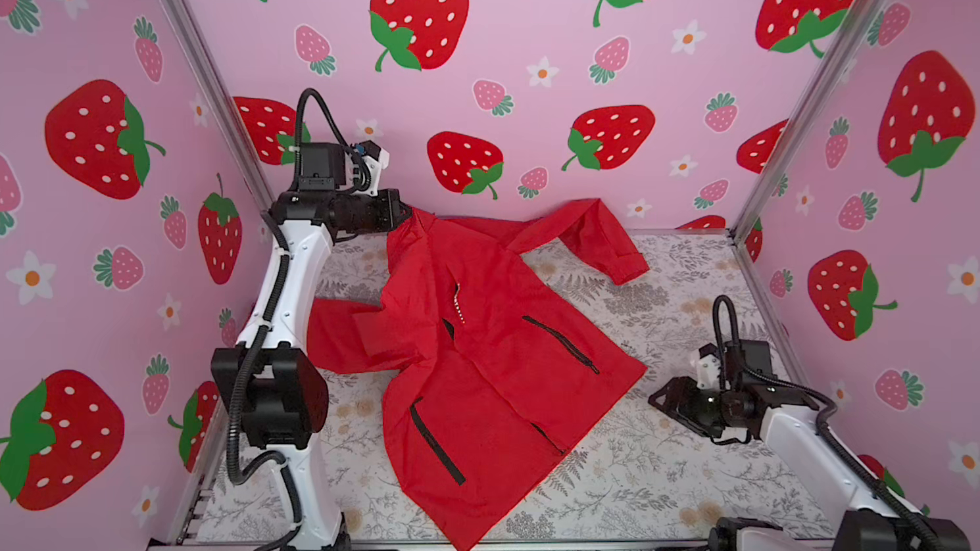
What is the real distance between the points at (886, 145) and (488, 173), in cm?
74.4
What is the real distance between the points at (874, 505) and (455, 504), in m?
0.581
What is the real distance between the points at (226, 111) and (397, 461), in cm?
76.5
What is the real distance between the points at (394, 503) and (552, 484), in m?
0.277
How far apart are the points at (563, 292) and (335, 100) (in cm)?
64.5
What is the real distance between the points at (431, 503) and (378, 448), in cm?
13.9
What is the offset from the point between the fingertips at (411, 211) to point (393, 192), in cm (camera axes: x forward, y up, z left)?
-10.1, 1.6, 1.2
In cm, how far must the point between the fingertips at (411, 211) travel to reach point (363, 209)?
13.5
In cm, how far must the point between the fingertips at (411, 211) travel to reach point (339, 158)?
19.2
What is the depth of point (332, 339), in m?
0.982
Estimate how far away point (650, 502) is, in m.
0.826
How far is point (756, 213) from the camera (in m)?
1.196
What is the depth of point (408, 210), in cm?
85.2
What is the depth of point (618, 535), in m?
0.795
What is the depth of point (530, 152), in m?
1.099
